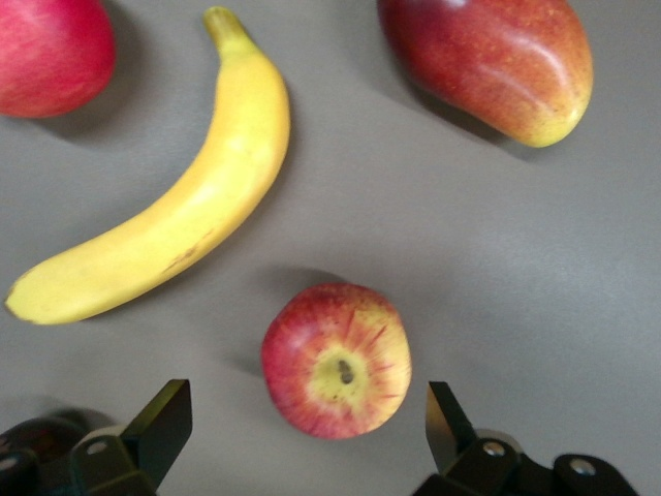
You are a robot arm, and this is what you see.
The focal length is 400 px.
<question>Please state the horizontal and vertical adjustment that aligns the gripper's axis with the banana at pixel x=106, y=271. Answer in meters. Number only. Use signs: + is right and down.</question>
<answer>-0.100, -0.050</answer>
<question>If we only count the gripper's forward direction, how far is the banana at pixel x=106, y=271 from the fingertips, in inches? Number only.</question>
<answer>1.3</answer>
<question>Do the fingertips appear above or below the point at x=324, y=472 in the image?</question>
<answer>above</answer>
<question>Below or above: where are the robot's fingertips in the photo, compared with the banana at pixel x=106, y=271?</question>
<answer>below</answer>
